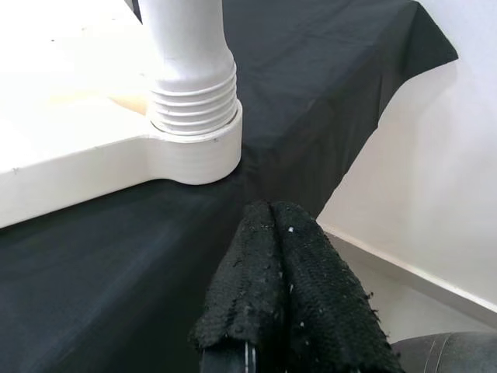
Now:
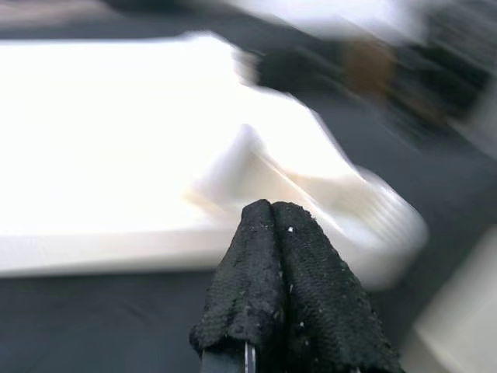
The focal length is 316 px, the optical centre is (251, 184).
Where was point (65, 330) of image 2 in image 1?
out of view
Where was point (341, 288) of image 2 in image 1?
on the gripper
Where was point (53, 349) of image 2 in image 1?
out of view
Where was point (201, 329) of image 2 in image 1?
on the gripper
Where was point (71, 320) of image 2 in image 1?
out of view
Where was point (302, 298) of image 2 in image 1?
on the gripper
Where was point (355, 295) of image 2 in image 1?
on the gripper
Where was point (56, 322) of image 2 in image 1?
out of view
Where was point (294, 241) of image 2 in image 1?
on the gripper
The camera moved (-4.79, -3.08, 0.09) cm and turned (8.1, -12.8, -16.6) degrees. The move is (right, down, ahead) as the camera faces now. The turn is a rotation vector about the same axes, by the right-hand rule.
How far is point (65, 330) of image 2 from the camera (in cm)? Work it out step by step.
In image 1: out of view, so can't triangulate
Depth by eye: about 18.3 cm
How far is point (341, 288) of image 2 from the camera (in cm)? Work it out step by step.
In image 1: it moves with the camera, so can't triangulate
Depth by eye: about 6.0 cm
